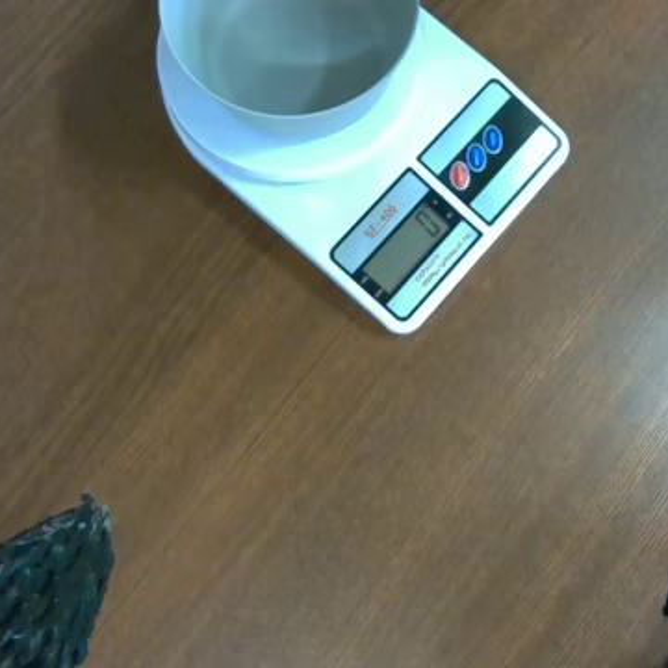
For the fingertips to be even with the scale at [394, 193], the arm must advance 26.0 cm.
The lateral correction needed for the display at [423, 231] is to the right.
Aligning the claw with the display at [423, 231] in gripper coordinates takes 1.3 cm to the right and 2.2 cm down.
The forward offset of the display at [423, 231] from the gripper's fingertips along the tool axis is 25.2 cm.
